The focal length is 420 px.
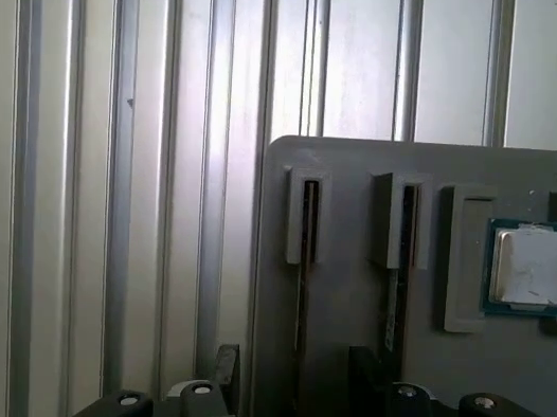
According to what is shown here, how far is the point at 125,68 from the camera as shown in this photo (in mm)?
176

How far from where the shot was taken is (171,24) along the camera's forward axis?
17.7 centimetres

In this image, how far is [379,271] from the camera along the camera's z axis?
0.560 ft

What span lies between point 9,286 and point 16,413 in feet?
0.185

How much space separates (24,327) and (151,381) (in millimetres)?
60

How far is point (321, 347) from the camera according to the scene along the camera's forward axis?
0.561ft

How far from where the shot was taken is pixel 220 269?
178 millimetres

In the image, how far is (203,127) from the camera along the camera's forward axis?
178mm

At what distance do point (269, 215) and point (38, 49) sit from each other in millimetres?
120

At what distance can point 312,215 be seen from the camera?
0.153 metres

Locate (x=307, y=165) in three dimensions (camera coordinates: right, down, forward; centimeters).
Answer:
(1.2, -1.7, 16.9)

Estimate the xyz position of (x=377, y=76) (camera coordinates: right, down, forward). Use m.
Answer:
(0.042, -0.056, 0.181)

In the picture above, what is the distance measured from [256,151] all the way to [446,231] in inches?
3.30

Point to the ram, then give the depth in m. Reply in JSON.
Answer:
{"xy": [302, 286], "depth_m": 0.167}

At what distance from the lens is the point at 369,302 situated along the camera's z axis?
0.561 ft
